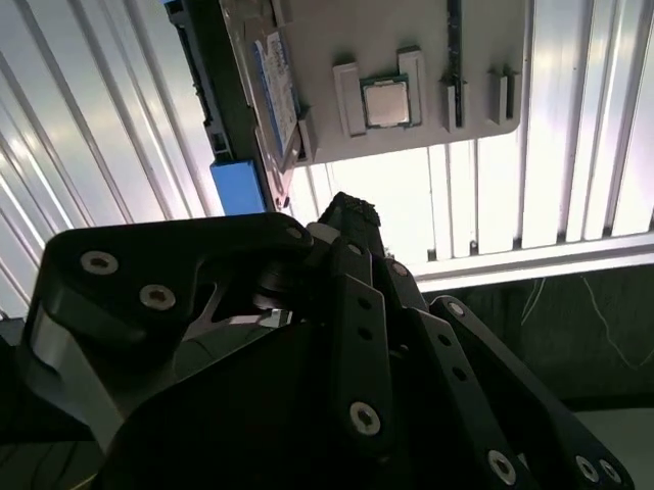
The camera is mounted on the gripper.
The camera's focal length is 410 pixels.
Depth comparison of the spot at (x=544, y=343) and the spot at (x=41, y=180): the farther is the spot at (x=544, y=343).
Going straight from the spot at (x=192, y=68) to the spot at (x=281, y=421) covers 153 millimetres.
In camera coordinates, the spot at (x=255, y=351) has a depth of 77 millimetres.
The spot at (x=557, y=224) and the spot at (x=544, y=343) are 1345 millimetres apart.
